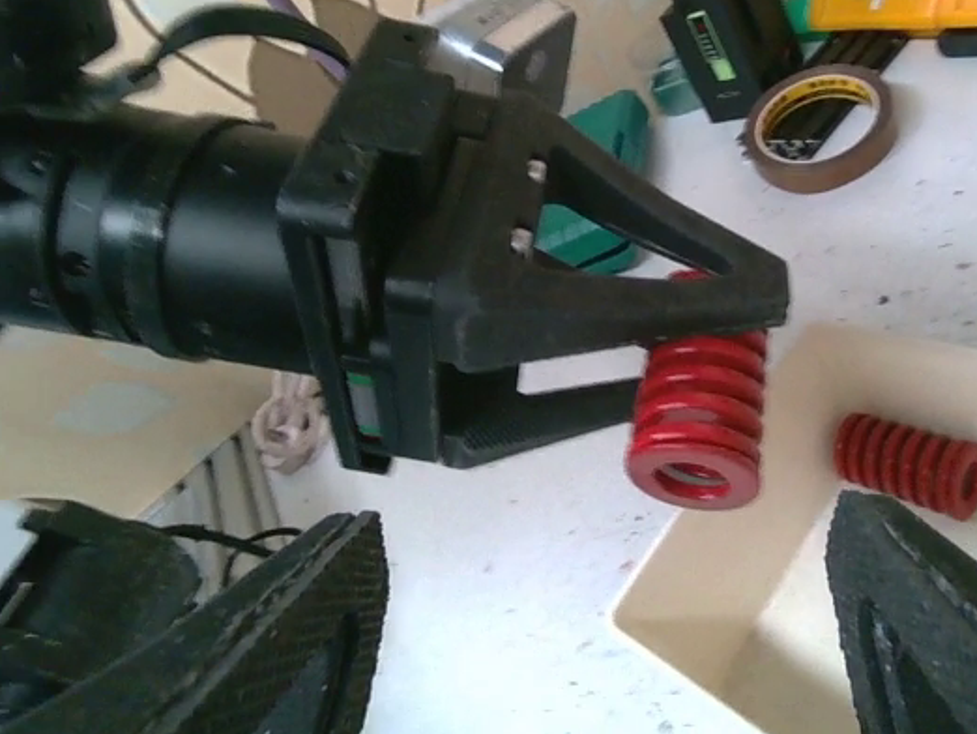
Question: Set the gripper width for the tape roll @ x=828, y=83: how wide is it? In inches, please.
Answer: 3.8 in wide.

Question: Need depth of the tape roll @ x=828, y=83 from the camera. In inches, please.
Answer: 20.0 in, roughly.

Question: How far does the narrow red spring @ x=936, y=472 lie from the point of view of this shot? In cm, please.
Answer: The narrow red spring @ x=936, y=472 sits about 26.9 cm away.

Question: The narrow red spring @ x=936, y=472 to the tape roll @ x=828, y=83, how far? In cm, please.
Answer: About 32.2 cm, straight-line.

